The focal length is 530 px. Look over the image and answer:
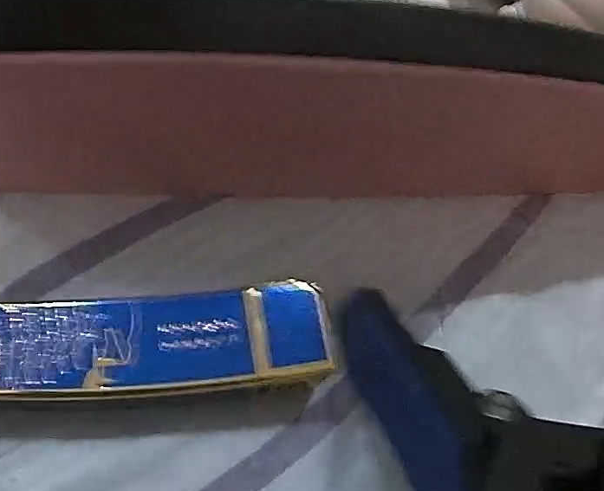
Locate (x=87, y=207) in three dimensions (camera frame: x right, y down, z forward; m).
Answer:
(-0.048, -0.008, 0.112)

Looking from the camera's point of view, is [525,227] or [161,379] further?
[525,227]

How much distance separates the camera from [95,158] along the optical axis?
101 mm

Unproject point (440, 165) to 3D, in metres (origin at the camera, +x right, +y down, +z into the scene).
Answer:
(0.033, -0.017, 0.122)

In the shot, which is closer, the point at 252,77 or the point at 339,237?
the point at 252,77

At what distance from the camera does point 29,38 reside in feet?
0.238

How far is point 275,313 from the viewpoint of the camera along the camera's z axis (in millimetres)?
100

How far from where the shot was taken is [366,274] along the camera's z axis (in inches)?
4.86

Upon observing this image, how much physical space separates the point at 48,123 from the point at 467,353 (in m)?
0.104

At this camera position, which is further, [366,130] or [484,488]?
[366,130]

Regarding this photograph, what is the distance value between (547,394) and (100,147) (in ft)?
0.391

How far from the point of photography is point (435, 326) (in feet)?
0.399

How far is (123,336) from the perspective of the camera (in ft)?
0.299

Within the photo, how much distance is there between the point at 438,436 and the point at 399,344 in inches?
0.87

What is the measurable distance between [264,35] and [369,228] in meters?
0.060

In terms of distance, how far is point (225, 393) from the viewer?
10.3 cm

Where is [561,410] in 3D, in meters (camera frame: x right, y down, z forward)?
(0.068, 0.043, 0.119)

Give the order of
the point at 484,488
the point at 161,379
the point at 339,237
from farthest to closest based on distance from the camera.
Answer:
the point at 339,237 > the point at 161,379 > the point at 484,488

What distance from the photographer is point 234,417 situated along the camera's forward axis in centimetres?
10.1

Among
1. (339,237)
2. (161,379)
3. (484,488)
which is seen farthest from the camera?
(339,237)

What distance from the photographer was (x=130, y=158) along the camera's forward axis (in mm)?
103

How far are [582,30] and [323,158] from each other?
0.209 feet

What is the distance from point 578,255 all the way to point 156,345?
11.9 cm
